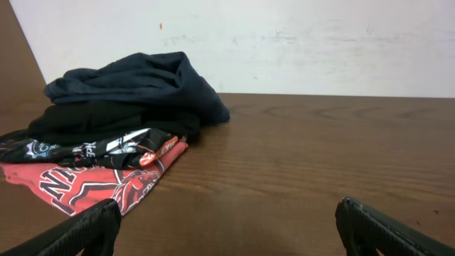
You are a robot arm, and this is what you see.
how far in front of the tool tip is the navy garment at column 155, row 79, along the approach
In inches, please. Roughly 9.9 in
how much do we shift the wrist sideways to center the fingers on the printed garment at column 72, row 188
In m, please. Left by 0.198 m
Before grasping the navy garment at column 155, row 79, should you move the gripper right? No
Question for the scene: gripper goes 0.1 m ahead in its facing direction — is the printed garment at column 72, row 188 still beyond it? Yes
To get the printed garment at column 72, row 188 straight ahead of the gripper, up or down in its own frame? Down
